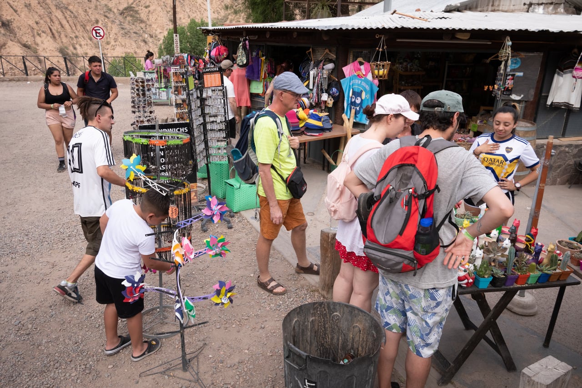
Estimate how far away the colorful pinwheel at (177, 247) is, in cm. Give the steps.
Opposite edges: (176, 233), (178, 264)
True size ≈ 19.4 cm
Apparent size = √((178 − 176)² + (264 − 233)²) = 31 px
Focal length ≈ 420 px
Distance = focal length × true size / apparent size = 420 × 19.4 / 31 = 262.8 cm
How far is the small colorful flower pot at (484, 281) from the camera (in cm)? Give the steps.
Opposite edges: (474, 281), (491, 281)
True size ≈ 11.2 cm
Apparent size = 491 − 474 = 17 px
Distance = focal length × true size / apparent size = 420 × 11.2 / 17 = 276.7 cm
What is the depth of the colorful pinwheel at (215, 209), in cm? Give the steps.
Opposite edges: (205, 197), (228, 209)
True size ≈ 18.6 cm
Apparent size = √((228 − 205)² + (209 − 197)²) = 26 px
Distance = focal length × true size / apparent size = 420 × 18.6 / 26 = 300.5 cm
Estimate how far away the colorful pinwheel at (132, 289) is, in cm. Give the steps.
Opposite edges: (132, 275), (132, 302)
True size ≈ 17.4 cm
Apparent size = 302 − 275 = 27 px
Distance = focal length × true size / apparent size = 420 × 17.4 / 27 = 270.7 cm
